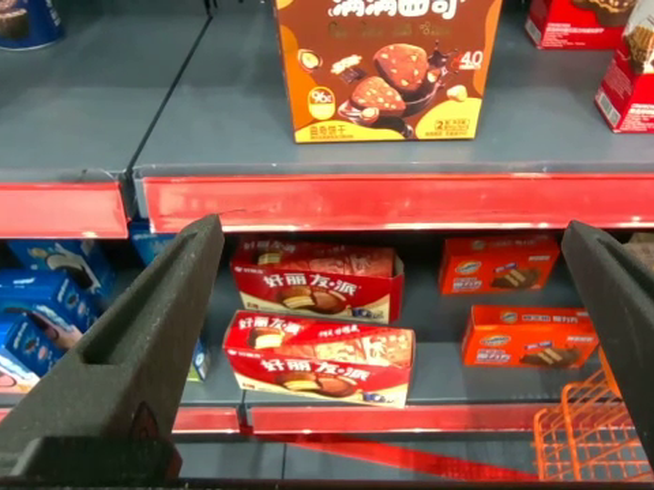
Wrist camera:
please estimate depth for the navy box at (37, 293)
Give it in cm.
roughly 54.1 centimetres

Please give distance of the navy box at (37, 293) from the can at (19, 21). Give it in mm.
roughly 314 millimetres

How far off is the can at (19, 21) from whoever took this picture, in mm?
roughly 395 millimetres

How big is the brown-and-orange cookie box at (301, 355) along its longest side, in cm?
roughly 21.8 centimetres

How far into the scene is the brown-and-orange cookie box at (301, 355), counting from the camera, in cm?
roughly 51.1 centimetres

